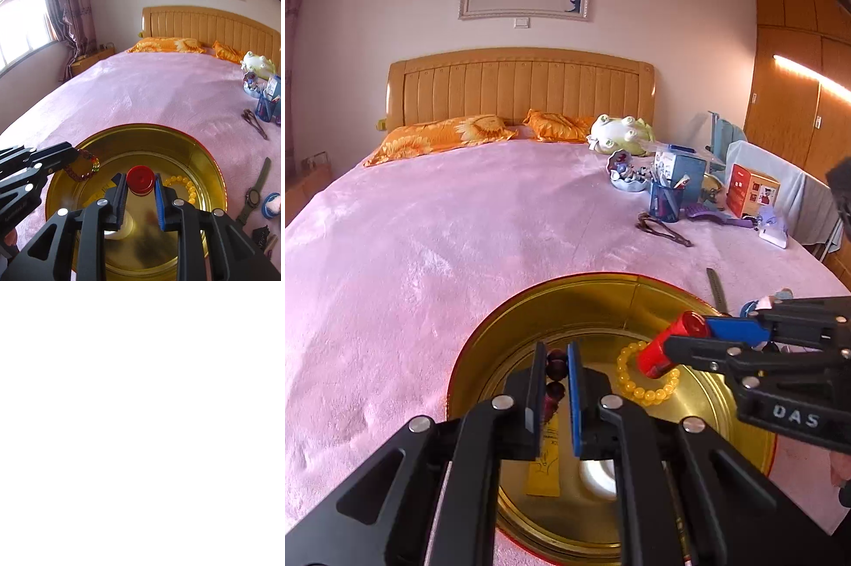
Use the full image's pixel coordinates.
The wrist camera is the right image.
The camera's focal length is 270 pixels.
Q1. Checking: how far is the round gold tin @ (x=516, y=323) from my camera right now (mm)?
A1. 256 mm

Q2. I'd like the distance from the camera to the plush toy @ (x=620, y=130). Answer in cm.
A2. 105.4 cm

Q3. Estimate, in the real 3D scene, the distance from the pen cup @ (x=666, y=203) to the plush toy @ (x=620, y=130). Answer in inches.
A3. 25.4 in

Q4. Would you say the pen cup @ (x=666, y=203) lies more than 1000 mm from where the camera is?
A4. no

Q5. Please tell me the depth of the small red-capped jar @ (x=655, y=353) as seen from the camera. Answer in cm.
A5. 16.4 cm

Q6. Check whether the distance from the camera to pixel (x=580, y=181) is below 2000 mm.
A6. yes

